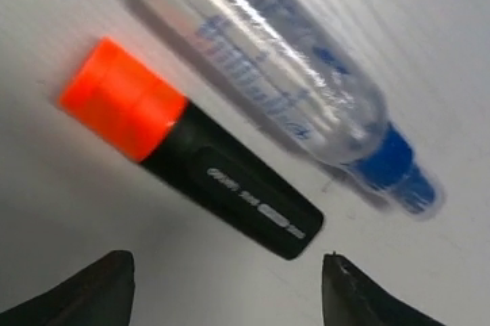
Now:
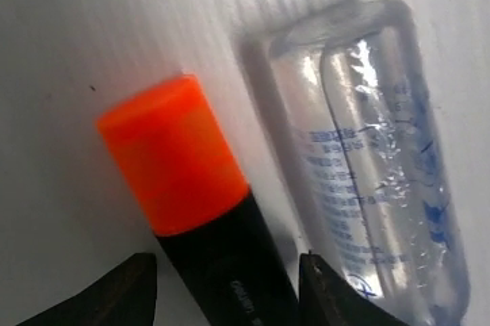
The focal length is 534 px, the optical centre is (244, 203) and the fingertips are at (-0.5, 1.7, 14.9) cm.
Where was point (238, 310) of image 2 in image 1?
[224, 190]
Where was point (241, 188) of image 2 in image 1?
[180, 100]
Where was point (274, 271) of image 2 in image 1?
[238, 150]
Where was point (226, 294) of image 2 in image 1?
[208, 181]
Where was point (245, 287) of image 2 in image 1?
[223, 171]
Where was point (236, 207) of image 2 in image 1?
[183, 115]
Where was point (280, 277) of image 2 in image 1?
[245, 154]
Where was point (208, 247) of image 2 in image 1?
[177, 153]
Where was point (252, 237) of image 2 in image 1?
[210, 132]
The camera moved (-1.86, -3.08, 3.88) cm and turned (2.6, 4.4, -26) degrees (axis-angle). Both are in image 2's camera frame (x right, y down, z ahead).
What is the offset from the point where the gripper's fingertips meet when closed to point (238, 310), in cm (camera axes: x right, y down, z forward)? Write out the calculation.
Match in image 1: (224, 190)
Lens distortion: small
With the camera's turn undone = (224, 190) rotated by (-2.6, -4.4, 26) degrees = (187, 197)
Parallax in y = 197 − 310 = -113 px
Pixels from centre = 197 − 203 = -6 px
Depth = (focal length × move down − pixels from centre × move ahead) / parallax = (534 × (-3.08) − (-6) × 3.88) / (-113) = (-1644.72 − (-23.28)) / (-113) = -1621.44 / (-113) = 14.3 cm
Right of the camera = (x − centre x) × depth / focal length = (238 − 244) × 14.3 / 534 = -0.2 cm
Down from the camera = (y − centre y) × depth / focal length = (310 − 203) × 14.3 / 534 = 2.9 cm
Offset = (right, down, depth) − fingertips = (-0.2, 2.9, 14.3) − (-0.5, 1.7, 14.9) = (0.3, 1.2, -0.6) cm
Between the fingers? yes
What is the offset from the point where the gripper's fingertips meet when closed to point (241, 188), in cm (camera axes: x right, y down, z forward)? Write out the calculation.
Match in image 1: (180, 100)
Lens distortion: small
With the camera's turn undone = (180, 100) rotated by (-2.6, -4.4, 26) degrees = (187, 97)
Parallax in y = 97 − 188 = -91 px
Pixels from centre = 97 − 203 = -106 px
Depth = (focal length × move down − pixels from centre × move ahead) / parallax = (534 × (-3.08) − (-106) × 3.88) / (-91) = (-1644.72 − (-411.28)) / (-91) = -1233.44 / (-91) = 13.6 cm
Right of the camera = (x − centre x) × depth / focal length = (241 − 244) × 13.6 / 534 = -0.1 cm
Down from the camera = (y − centre y) × depth / focal length = (188 − 203) × 13.6 / 534 = -0.4 cm
Offset = (right, down, depth) − fingertips = (-0.1, -0.4, 13.6) − (-0.5, 1.7, 14.9) = (0.4, -2.1, -1.3) cm
Between the fingers? no
